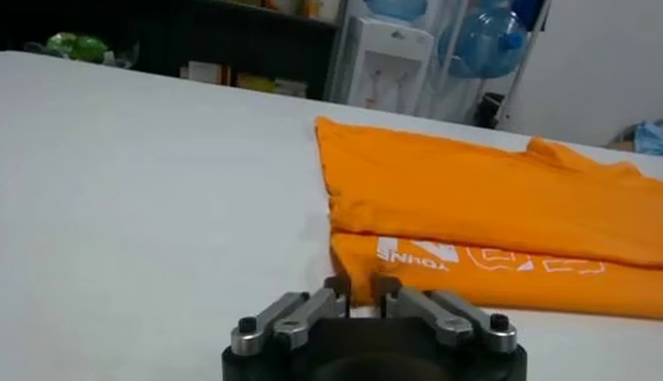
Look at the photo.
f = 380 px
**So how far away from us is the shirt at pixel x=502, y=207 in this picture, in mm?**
368

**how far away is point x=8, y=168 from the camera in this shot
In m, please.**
0.277

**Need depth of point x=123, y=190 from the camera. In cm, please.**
28.0

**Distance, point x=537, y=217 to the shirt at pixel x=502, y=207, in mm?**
34

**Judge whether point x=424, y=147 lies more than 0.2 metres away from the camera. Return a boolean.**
True

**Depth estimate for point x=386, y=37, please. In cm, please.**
143.4

